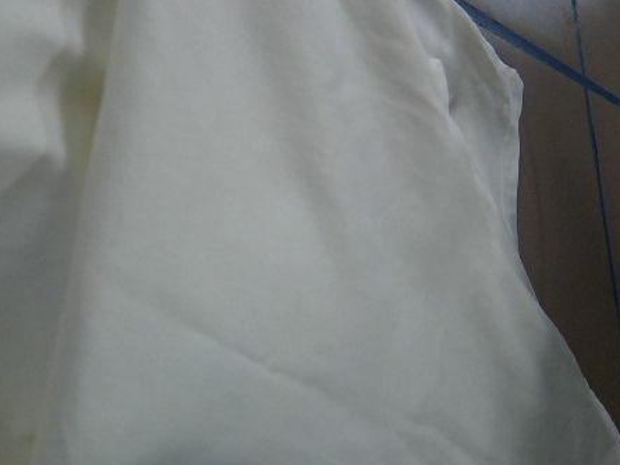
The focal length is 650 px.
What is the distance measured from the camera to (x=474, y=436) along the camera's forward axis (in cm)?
27.9

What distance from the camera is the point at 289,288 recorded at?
0.209 m

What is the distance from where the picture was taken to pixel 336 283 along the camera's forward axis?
228mm

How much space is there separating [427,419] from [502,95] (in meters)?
0.227

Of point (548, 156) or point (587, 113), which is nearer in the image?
point (548, 156)

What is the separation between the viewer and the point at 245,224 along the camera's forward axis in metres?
0.202

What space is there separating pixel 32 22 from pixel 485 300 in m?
0.221

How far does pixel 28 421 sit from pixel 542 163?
0.407 m

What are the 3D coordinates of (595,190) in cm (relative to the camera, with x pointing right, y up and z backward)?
(24.5, 3.6, -56.5)

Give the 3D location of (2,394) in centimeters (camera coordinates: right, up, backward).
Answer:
(-7.2, -3.8, -14.8)

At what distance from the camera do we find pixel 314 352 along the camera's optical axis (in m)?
0.211

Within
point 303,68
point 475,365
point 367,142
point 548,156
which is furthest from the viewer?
point 548,156

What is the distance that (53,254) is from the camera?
0.158 m

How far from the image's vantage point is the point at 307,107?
239 mm

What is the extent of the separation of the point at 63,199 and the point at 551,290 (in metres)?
0.371

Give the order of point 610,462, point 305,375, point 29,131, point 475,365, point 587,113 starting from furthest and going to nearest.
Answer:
point 587,113, point 610,462, point 475,365, point 305,375, point 29,131

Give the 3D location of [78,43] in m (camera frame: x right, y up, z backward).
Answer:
(-0.062, 0.051, -0.174)

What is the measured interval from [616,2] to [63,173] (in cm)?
73.7

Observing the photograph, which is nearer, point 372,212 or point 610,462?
point 372,212

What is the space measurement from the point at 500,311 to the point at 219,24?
18.3cm

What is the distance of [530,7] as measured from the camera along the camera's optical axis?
500mm

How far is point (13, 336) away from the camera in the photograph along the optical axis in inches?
5.93

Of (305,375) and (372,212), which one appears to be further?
(372,212)
